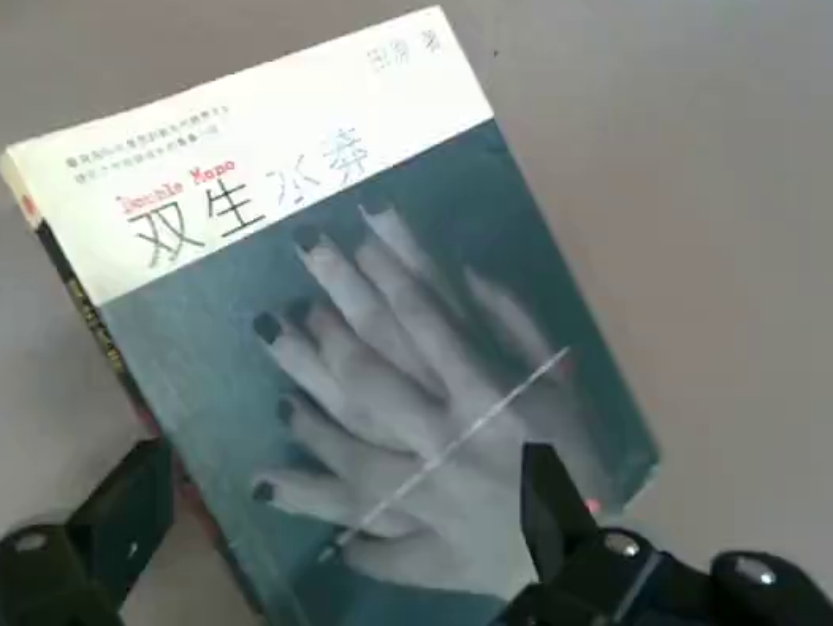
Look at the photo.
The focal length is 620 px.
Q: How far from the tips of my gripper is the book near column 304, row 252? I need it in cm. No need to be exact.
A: Around 7 centimetres
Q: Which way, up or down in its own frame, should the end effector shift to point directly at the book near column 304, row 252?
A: Up
